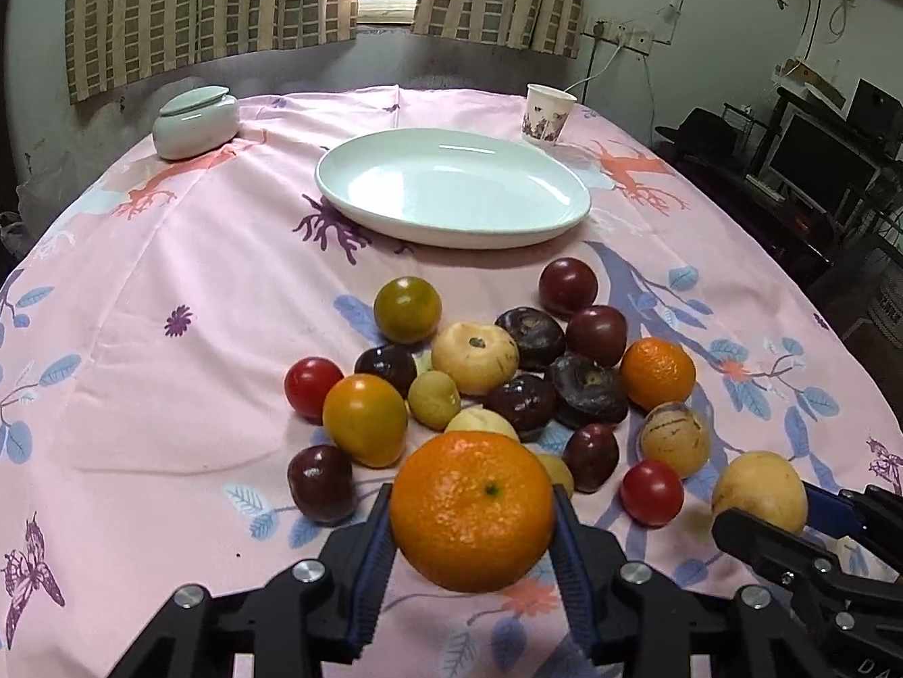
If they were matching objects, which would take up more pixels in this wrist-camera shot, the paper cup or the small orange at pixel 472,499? the small orange
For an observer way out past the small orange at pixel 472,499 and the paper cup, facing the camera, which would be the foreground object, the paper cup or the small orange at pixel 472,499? the paper cup
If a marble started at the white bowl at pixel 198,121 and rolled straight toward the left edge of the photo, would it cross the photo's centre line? no
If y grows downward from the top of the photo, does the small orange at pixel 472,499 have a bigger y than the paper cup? yes
